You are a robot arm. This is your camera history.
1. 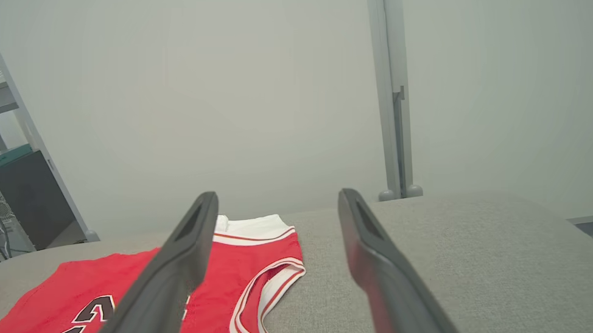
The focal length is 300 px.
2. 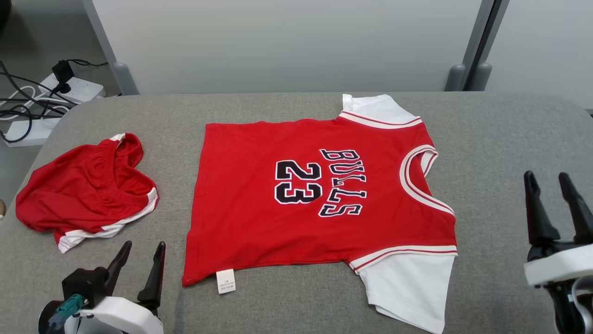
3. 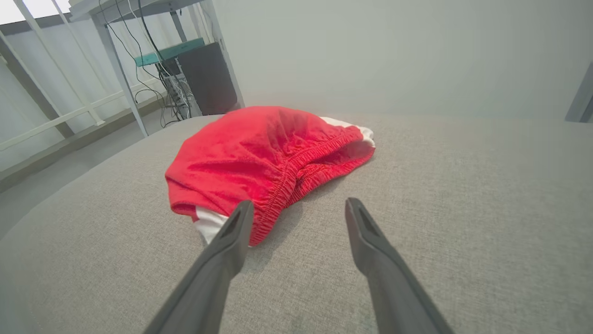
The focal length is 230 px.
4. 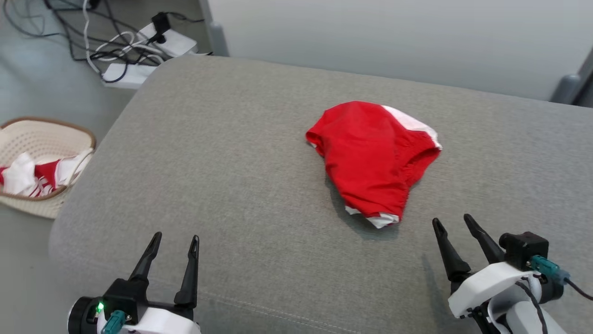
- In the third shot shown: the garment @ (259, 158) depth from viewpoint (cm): 19.2
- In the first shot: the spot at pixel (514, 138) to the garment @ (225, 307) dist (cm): 74.6
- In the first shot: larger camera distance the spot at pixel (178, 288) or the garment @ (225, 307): garment @ (225, 307)
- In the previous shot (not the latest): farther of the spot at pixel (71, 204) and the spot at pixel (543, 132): spot at pixel (71, 204)
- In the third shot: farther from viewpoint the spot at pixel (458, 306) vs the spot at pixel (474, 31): spot at pixel (474, 31)
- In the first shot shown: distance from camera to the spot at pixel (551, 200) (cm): 79.0
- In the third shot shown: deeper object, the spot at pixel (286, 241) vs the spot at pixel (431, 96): spot at pixel (431, 96)
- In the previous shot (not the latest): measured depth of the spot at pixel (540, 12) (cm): 42.1
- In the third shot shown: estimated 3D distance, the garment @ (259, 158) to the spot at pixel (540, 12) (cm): 63.6
